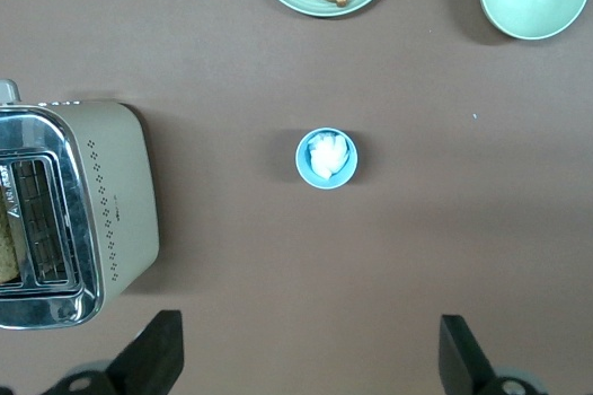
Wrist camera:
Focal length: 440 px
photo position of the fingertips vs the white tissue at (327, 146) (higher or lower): lower
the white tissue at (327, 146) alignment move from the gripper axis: left 0.6 cm, up 6.1 cm
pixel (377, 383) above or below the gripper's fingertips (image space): below
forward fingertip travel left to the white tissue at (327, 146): 42.6 cm
